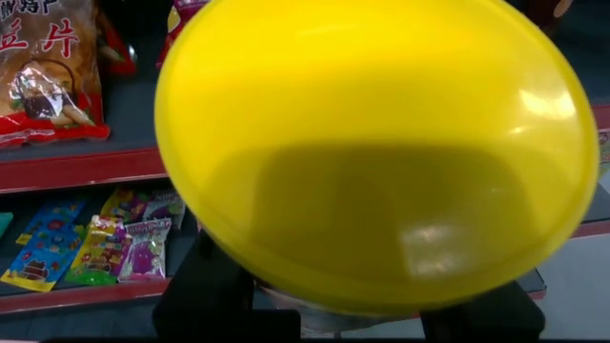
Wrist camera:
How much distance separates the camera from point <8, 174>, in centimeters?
Roughly 37.6 cm.
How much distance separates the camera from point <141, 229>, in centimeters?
Roughly 72.4 cm.
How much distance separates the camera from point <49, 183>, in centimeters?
Roughly 37.9 cm.
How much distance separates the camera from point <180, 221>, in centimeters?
Roughly 75.6 cm.
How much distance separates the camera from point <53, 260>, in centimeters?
Roughly 69.6 cm.
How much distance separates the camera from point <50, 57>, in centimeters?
Roughly 37.6 cm.
